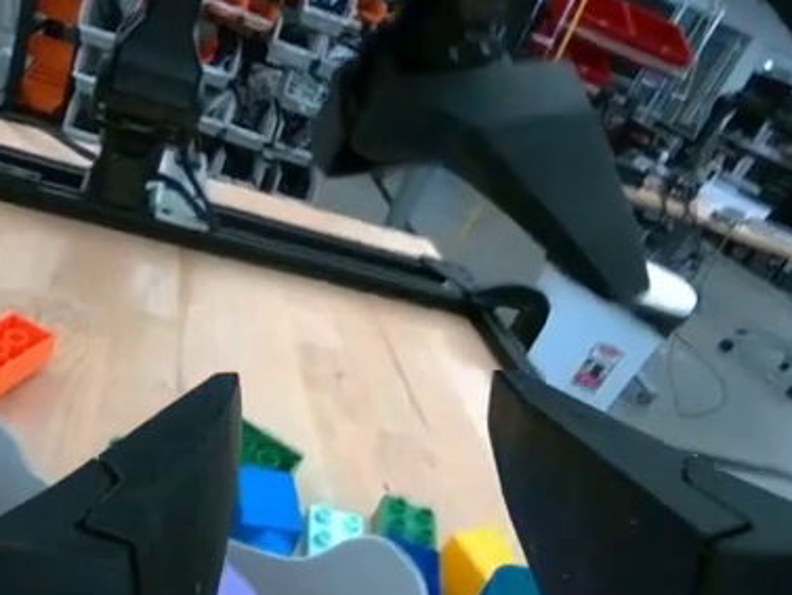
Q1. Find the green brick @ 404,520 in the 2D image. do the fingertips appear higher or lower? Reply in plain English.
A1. In the 2D image, the fingertips appear higher than the green brick @ 404,520.

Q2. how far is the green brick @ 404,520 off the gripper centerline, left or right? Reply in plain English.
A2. For the green brick @ 404,520: 1.9 in to the right.

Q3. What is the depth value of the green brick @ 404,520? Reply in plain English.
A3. About 14.6 in.

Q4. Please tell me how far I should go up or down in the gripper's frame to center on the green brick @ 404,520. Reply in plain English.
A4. Just 7.8 in down.

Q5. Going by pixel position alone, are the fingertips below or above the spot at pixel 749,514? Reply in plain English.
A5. The fingertips appear above the spot at pixel 749,514 in the photo.

